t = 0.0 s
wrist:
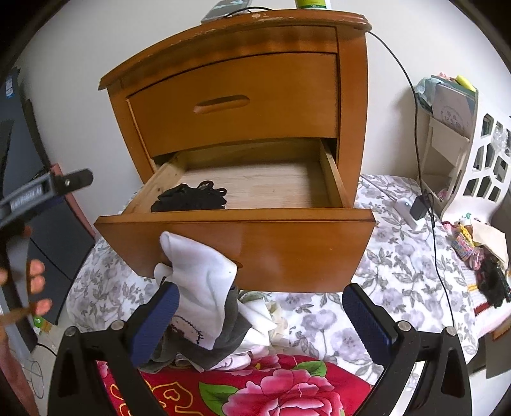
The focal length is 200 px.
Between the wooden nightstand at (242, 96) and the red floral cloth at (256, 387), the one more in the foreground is the red floral cloth.
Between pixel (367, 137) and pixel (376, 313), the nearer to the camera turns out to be pixel (376, 313).
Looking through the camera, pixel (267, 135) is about 12.2 inches away.
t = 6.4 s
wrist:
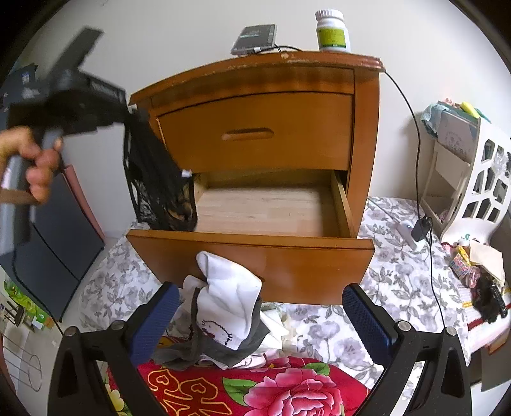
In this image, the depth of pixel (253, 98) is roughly 11.3 inches.
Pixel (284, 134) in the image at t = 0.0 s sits 12.0 inches from the camera.
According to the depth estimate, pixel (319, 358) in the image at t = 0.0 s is 11.4 inches from the camera.
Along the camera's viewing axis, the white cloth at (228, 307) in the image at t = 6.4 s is 9.3 inches out.
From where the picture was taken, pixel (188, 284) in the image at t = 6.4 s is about 11.8 inches away.
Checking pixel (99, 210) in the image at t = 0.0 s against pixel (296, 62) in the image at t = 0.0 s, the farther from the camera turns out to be pixel (99, 210) in the image at t = 0.0 s.
